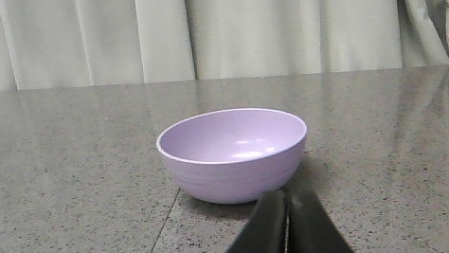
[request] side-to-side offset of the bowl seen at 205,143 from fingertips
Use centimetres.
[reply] 8.0 centimetres to the left
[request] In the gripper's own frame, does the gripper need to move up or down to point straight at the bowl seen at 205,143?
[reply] Down
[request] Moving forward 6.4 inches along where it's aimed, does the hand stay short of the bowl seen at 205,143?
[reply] Yes
